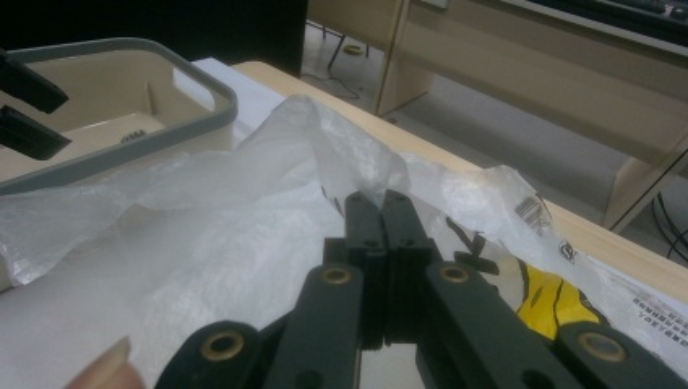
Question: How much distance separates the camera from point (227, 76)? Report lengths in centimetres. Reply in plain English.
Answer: Relative to the camera, point (227, 76) sits at a depth of 54.5 centimetres.

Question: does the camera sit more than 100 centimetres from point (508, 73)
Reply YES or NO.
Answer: YES

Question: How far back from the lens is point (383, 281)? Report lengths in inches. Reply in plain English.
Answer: The camera sees point (383, 281) at a depth of 3.1 inches.

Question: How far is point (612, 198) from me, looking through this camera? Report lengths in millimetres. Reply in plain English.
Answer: From the viewpoint of this photo, point (612, 198) is 1632 millimetres away.

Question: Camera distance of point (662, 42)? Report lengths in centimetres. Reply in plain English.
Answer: The range from the camera to point (662, 42) is 107.7 centimetres.

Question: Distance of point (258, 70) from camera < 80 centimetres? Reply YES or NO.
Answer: YES

